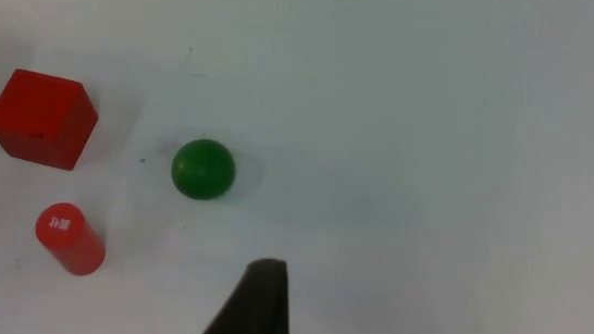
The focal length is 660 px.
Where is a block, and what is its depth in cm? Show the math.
Pixel: (42, 118)
Edge pixels: (0, 96), (86, 139)
Size in the image = √((86 − 0)² + (139 − 96)²) = 96 px
Real size ≈ 6.5 cm
Depth = focal length × real size ÷ size in the image = 660 × 6.5 ÷ 96 = 44.7 cm
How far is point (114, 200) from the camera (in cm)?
47.8
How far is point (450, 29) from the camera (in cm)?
57.7
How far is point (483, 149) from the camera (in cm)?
51.5
